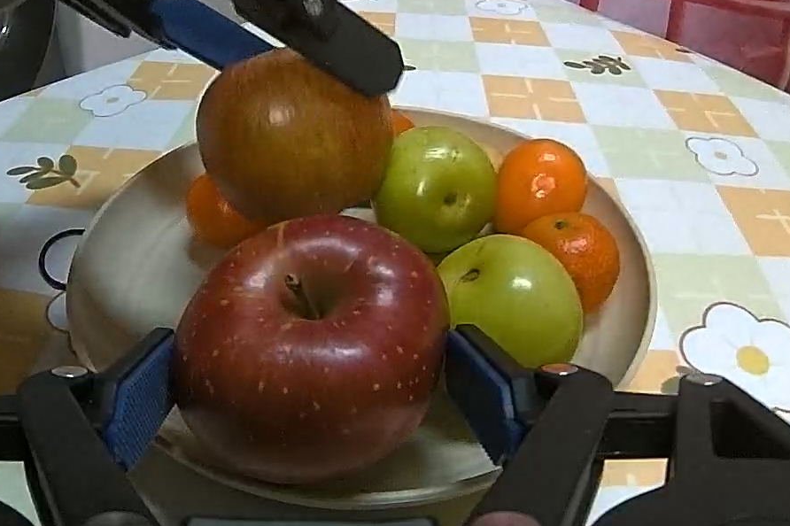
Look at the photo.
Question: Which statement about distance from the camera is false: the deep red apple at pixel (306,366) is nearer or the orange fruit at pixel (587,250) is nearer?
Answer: The orange fruit is nearer.

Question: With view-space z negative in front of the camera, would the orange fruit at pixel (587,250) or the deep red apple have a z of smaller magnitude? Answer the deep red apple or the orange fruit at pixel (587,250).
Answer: The deep red apple.

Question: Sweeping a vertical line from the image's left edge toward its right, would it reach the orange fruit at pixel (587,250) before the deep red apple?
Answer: No.

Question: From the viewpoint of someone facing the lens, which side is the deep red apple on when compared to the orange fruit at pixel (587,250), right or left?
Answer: Right.

